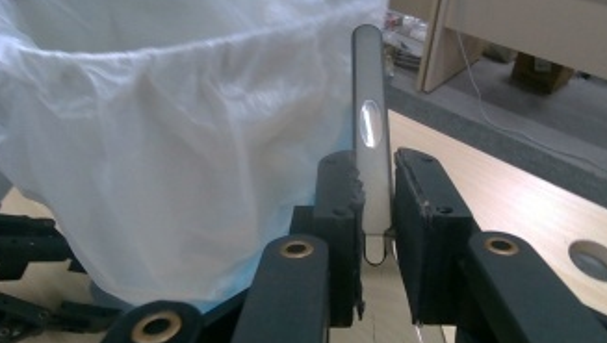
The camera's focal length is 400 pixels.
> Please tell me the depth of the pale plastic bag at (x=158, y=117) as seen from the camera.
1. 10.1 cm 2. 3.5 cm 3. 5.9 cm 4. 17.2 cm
4. 17.2 cm
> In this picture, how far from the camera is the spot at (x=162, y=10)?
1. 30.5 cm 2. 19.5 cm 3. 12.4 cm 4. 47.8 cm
1. 30.5 cm
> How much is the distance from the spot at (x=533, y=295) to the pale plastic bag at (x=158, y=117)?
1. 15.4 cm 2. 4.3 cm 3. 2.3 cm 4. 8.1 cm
1. 15.4 cm
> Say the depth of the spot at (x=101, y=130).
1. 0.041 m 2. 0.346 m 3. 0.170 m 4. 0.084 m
3. 0.170 m
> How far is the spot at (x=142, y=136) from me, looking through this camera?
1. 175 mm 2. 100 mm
1. 175 mm
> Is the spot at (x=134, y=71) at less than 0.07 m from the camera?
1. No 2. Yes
1. No
